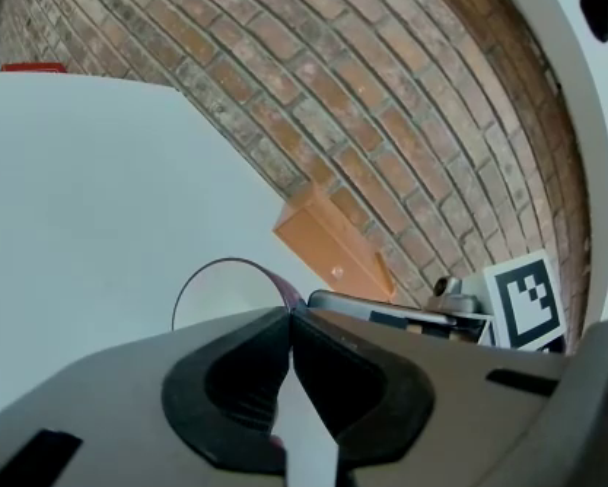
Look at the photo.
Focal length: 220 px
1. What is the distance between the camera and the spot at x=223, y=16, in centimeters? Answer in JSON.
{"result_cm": 26.9}
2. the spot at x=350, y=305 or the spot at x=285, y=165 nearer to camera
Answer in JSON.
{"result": "spot at x=350, y=305"}
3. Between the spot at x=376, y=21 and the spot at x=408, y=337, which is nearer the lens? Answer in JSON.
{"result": "spot at x=408, y=337"}
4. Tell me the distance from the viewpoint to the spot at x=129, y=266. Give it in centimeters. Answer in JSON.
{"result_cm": 13.7}
